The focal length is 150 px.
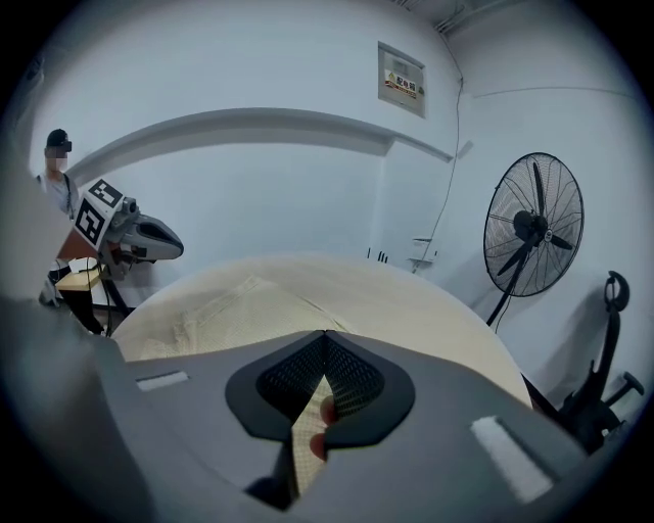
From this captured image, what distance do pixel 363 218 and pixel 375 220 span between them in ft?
0.38

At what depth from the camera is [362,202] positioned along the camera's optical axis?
3.666 feet

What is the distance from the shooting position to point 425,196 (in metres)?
1.12

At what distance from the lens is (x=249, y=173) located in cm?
83.3

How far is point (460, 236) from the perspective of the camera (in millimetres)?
1095

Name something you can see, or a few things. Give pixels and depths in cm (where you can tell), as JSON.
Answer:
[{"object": "pants", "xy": [220, 311], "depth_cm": 32.3}, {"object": "standing fan", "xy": [538, 225]}]

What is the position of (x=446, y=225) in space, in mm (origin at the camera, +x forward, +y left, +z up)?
(1181, -1047, 275)

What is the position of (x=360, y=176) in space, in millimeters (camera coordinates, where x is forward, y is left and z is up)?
(1033, -226, 574)

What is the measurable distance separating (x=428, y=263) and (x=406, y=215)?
57.7 centimetres

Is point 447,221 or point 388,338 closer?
point 388,338

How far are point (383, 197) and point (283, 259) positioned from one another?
904 mm

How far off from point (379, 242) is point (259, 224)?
0.91 m

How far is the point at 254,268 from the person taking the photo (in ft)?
1.75

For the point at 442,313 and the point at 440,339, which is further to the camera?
the point at 442,313

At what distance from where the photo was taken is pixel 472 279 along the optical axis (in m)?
1.03

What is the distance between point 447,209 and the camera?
114.8cm

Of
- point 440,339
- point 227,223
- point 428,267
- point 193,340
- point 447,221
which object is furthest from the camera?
point 428,267

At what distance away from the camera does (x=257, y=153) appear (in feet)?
2.62
